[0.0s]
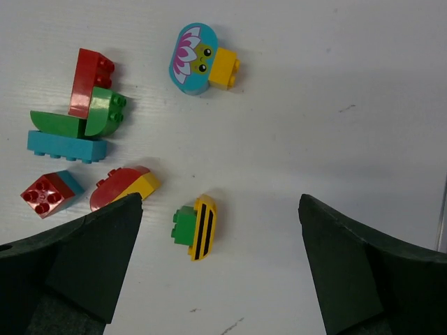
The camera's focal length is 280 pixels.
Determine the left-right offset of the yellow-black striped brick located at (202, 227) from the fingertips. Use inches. Left 0.8 inches
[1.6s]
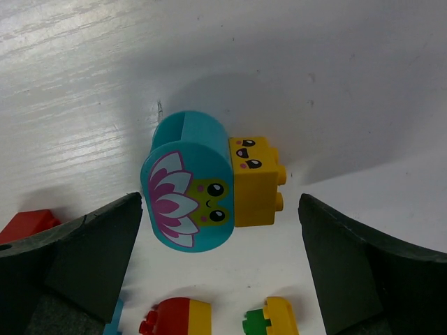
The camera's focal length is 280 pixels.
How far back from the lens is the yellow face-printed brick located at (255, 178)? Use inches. 4.5 inches
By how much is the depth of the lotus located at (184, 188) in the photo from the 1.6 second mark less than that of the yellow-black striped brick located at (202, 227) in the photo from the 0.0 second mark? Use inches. 6.0 inches
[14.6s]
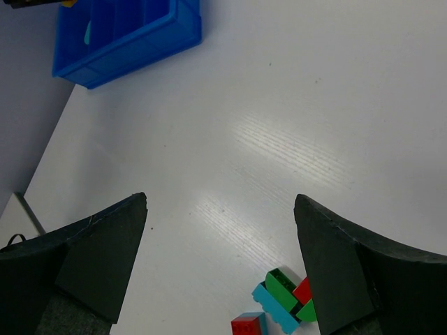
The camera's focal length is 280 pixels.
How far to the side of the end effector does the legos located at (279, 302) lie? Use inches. Right 2.6 inches
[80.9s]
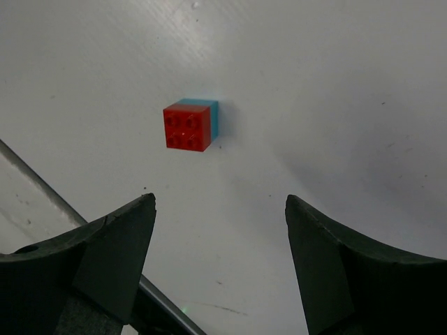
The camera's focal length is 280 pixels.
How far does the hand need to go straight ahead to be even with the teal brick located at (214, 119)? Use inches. 3.7 inches
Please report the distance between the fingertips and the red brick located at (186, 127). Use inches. 3.0 inches
